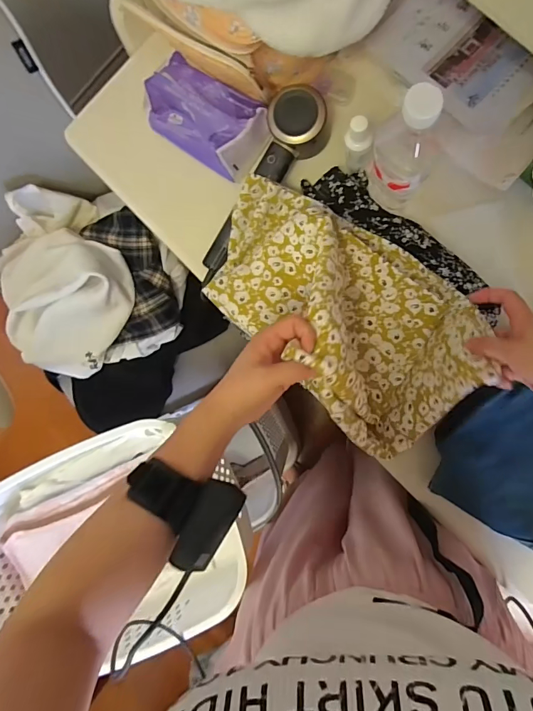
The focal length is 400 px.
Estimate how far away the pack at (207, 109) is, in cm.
54.3
